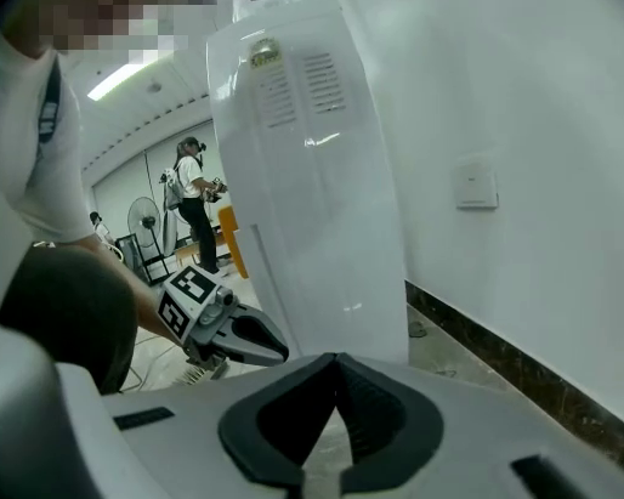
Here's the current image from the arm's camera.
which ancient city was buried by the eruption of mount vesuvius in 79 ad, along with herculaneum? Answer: pompeii
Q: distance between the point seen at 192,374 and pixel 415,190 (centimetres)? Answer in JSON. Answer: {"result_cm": 89.3}
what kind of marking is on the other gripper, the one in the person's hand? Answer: black and white square marker patterns
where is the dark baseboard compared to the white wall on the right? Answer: the dark baseboard runs along the bottom of the white wall.
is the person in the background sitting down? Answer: no, they're standing
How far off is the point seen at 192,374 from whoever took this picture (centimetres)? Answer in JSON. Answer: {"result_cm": 49.7}
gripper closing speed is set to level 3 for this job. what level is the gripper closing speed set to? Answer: level 3
